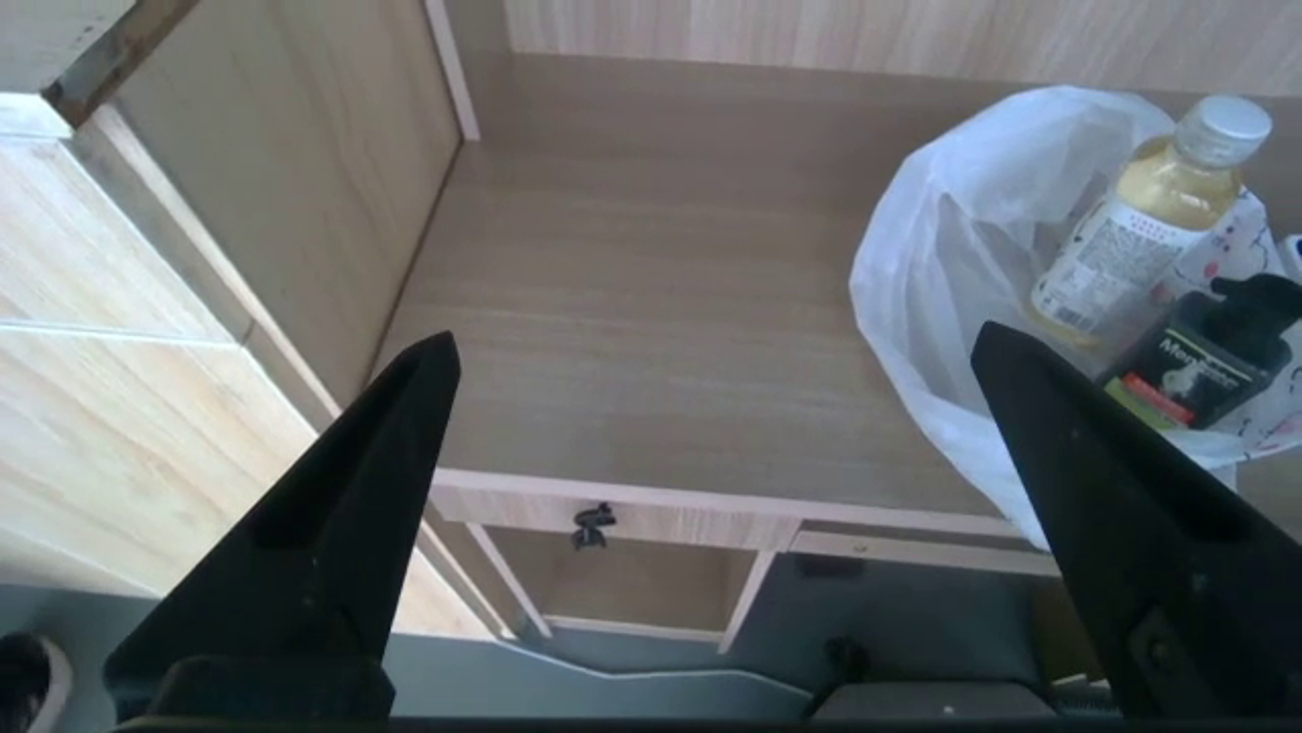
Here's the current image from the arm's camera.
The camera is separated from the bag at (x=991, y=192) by 524 millimeters.
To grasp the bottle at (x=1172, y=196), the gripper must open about 56 millimeters.
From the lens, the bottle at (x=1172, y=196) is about 385 millimeters away.
